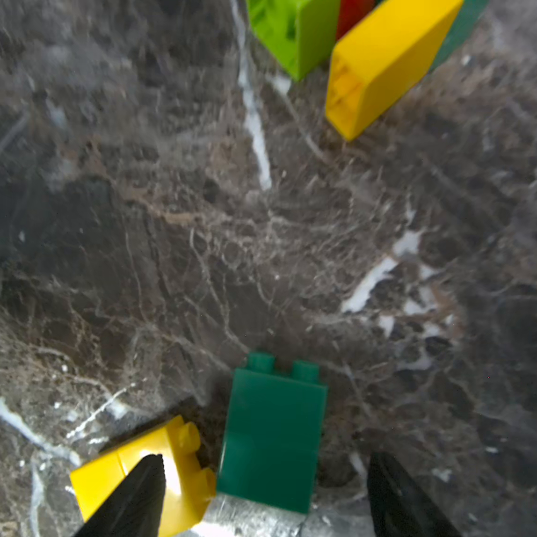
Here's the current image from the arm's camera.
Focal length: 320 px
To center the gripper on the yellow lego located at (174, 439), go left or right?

left

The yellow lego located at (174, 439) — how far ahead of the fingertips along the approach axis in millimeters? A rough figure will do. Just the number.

14

